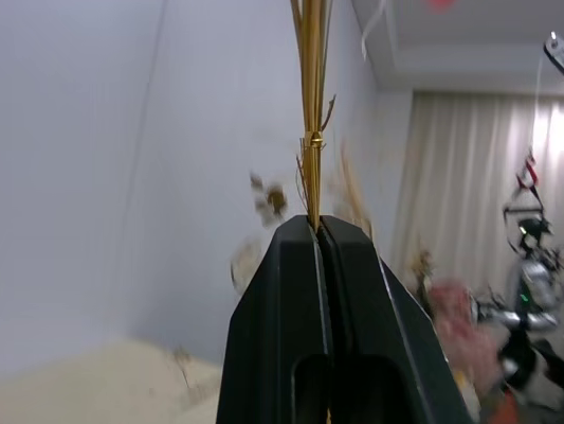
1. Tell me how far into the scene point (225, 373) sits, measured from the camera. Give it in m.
0.064 m.
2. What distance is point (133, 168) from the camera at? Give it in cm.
74.1 cm.
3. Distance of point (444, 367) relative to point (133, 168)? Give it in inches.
29.3 in.
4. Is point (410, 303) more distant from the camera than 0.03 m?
Yes.
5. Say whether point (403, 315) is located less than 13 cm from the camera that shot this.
Yes.
